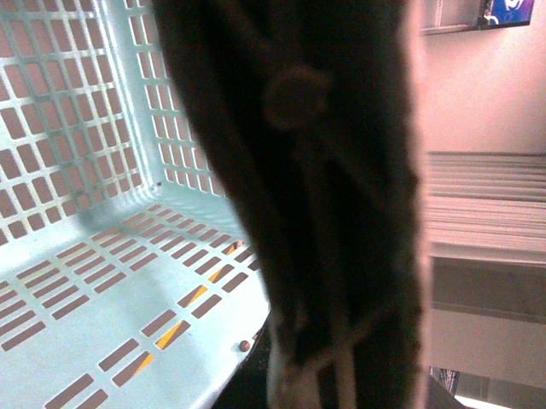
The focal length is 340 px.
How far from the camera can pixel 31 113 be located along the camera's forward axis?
25.9 cm

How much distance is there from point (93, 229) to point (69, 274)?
5.4 cm

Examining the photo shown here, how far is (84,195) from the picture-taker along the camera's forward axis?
304mm

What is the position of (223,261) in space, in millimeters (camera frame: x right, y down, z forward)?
(-37, 40, 262)

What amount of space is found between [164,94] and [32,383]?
23.5cm

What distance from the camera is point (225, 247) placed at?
275 millimetres

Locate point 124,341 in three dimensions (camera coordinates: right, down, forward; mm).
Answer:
(-91, 81, 209)

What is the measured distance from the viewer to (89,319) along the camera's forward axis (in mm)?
224

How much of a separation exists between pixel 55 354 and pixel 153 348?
0.060m

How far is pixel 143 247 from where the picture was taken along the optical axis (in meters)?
0.283

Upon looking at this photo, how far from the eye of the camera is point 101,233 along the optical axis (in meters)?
0.302

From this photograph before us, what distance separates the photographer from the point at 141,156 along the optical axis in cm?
33.1

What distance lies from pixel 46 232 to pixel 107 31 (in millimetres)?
178

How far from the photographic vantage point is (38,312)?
0.761 feet
